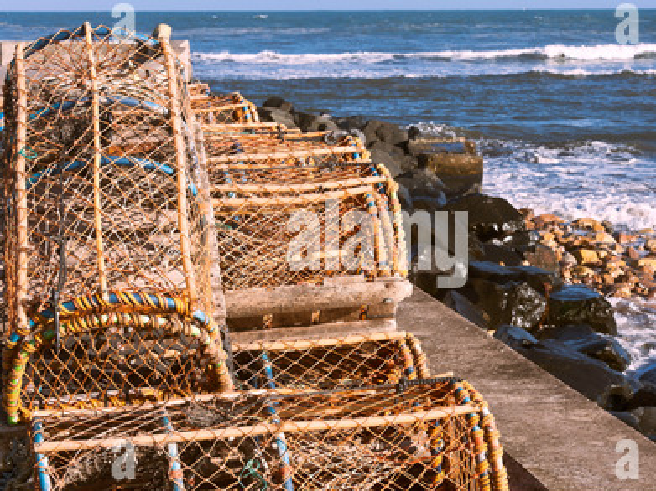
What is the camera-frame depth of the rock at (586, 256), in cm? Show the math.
Edge pixels: (573, 255), (599, 255)
Real size across the line of sight ≈ 26.7 cm
Apparent size = 599 − 573 = 26 px
Focal length ≈ 890 px
Depth = focal length × real size / apparent size = 890 × 26.7 / 26 = 914.0 cm
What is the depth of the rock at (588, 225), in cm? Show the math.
Edge pixels: (571, 223), (605, 229)
Real size across the line of sight ≈ 42.3 cm
Apparent size = √((605 − 571)² + (229 − 223)²) = 35 px
Depth = focal length × real size / apparent size = 890 × 42.3 / 35 = 1075.6 cm
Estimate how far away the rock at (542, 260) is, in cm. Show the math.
Edge pixels: (524, 254), (560, 265)
Real size across the line of sight ≈ 35.8 cm
Apparent size = √((560 − 524)² + (265 − 254)²) = 38 px
Depth = focal length × real size / apparent size = 890 × 35.8 / 38 = 838.5 cm
